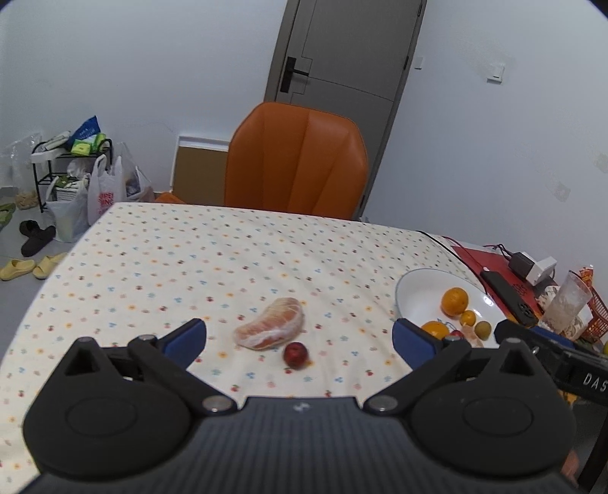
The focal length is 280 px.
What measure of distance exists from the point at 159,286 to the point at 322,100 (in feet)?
5.571

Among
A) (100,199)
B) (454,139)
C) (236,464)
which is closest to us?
(236,464)

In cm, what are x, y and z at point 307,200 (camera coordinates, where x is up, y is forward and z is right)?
(19.4, 102.2, 2.5)

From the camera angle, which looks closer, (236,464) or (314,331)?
(236,464)

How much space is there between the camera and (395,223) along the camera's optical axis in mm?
1708

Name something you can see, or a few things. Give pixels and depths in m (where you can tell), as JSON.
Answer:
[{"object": "glass", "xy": [566, 306]}, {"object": "orange chair", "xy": [296, 160], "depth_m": 0.976}, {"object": "small red fruit", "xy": [295, 354], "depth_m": 0.261}, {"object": "peeled pomelo segment", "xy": [272, 329], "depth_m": 0.280}]

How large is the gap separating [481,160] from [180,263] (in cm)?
123.6

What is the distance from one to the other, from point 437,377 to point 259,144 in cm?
94.2

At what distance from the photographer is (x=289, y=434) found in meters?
0.050

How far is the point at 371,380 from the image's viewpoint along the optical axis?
26.8 cm

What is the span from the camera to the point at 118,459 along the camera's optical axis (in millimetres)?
35

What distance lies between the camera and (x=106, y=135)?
1.471 metres

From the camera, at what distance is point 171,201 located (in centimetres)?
159.2

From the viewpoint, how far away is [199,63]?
1.360 metres

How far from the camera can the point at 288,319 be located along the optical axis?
0.964ft

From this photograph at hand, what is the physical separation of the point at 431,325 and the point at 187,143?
173.0 cm

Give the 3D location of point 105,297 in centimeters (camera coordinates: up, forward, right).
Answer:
(-5.1, 27.1, -22.9)

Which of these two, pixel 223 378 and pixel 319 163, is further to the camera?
pixel 319 163
